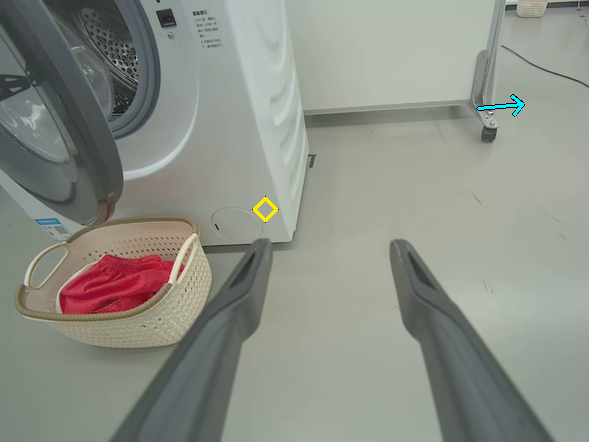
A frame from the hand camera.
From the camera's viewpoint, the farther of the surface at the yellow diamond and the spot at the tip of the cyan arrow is the spot at the tip of the cyan arrow.
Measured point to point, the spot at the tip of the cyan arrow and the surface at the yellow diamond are 1.088 m apart.
